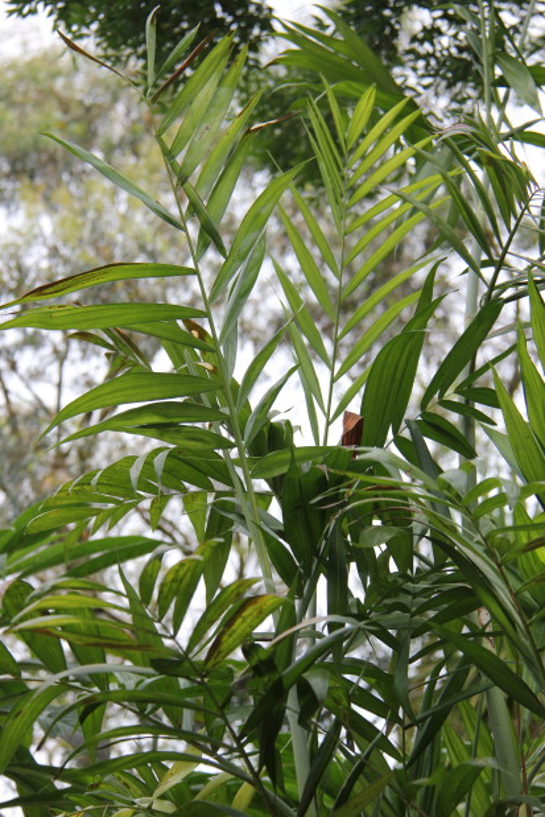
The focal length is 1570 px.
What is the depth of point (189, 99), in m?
2.187
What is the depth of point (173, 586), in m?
1.838
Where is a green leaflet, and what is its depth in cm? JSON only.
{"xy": [118, 180], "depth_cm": 212.7}
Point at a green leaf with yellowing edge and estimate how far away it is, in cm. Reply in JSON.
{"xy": [133, 392], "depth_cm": 202.1}
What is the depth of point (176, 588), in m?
1.842
